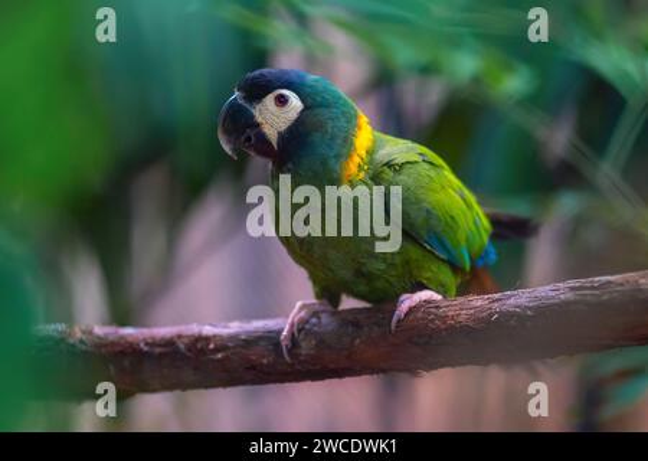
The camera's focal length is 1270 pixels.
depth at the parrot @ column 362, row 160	67.2 centimetres
